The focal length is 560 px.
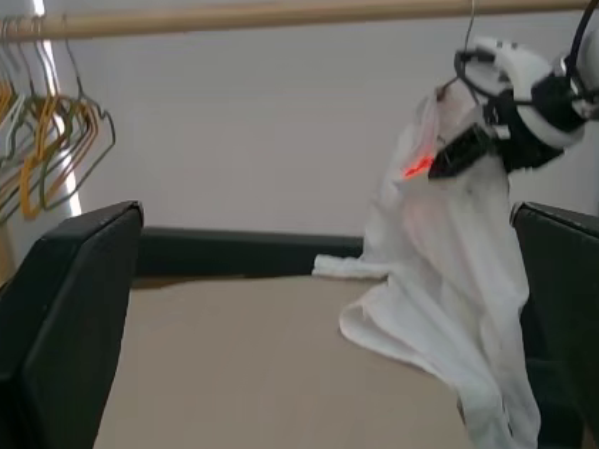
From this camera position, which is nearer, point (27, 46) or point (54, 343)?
point (54, 343)

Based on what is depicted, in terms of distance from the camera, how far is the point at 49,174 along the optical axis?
617 millimetres

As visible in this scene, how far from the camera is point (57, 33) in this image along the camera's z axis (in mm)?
596

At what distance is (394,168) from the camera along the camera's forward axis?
63.4 cm

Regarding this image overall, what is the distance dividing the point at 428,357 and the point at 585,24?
30.9 centimetres

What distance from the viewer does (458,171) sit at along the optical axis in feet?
1.715

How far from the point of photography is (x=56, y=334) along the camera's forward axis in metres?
0.066

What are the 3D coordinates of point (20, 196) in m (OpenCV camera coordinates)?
(-0.275, -0.027, 0.538)

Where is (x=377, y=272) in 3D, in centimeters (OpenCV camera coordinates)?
(9.0, 5.4, 66.6)

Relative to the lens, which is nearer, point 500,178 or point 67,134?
point 500,178

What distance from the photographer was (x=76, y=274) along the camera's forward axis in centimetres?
7.2

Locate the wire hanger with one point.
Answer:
(471, 22)

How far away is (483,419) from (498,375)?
44mm

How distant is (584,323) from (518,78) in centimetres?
40.5

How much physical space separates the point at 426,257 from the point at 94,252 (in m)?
0.546

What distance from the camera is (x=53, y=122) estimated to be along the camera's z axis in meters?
0.639

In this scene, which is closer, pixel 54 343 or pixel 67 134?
pixel 54 343

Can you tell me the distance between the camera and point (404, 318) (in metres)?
0.576
